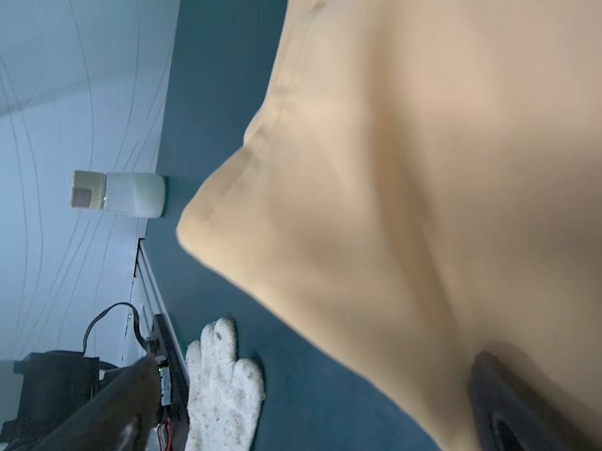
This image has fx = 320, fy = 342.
Q1. In a 1x2 grid whose cells are indexed by increasing x, which cell contains the cloth at [486, 165], column 1 or column 0?
A1. column 1

Q2. Suppose the left side of the image were blacked out. Would the part of the cloth at [486, 165] be hidden?
A2. no

